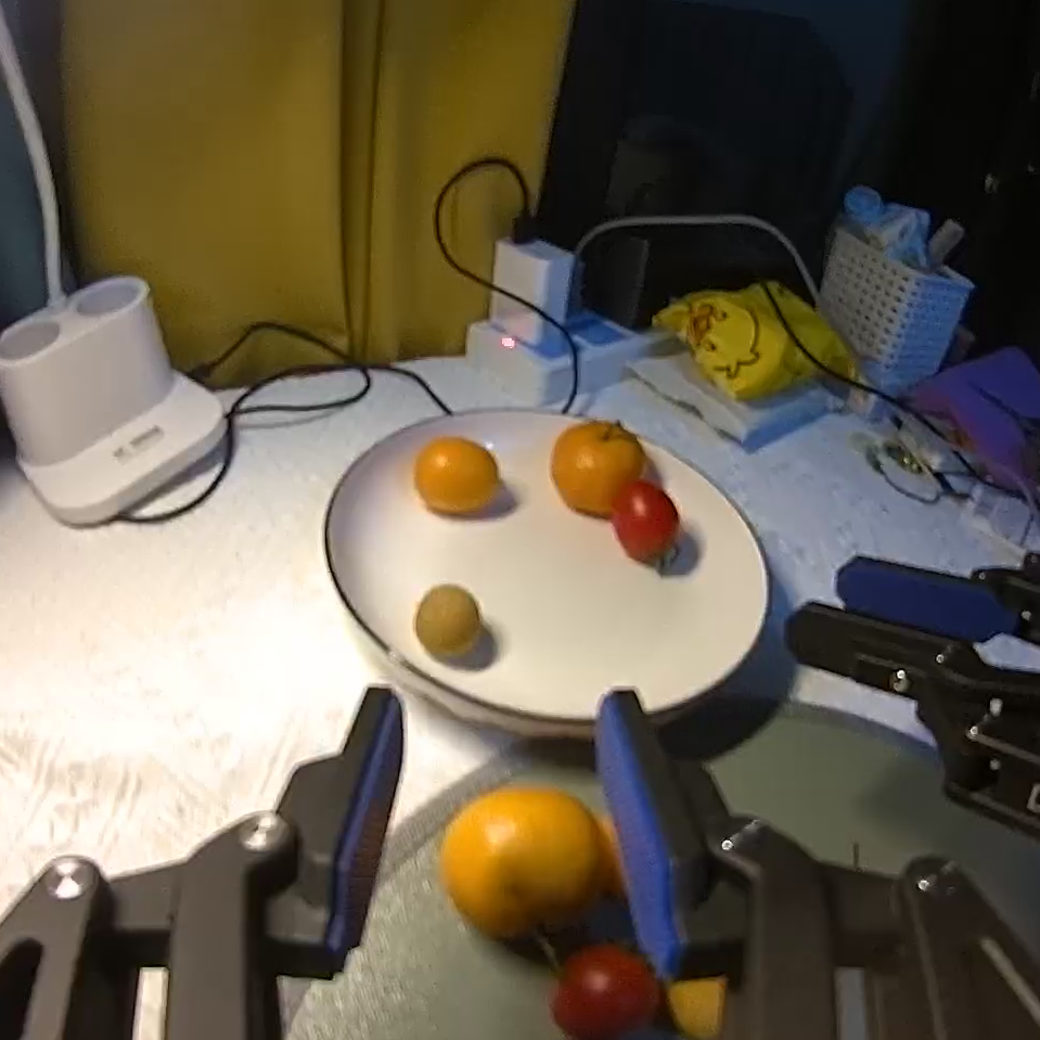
If the small round yellow-green fruit seen at (695, 1001) is to end up where the small orange seen at (454, 473) is now, must it go right or left in the camera view? left
If the rule is 'grab the small round yellow-green fruit seen at (695, 1001) unless it is closer to the camera than the small orange seen at (454, 473)', should the small round yellow-green fruit seen at (695, 1001) be grabbed? no
From the camera's view, is it untrue that the small round yellow-green fruit seen at (695, 1001) is not to the right of the small orange seen at (454, 473)? yes
A scan reads the image's pixels row by row starting from the bottom. Which does it reach first, the small round yellow-green fruit seen at (695, 1001) or the small tan round fruit seen at (448, 619)? the small round yellow-green fruit
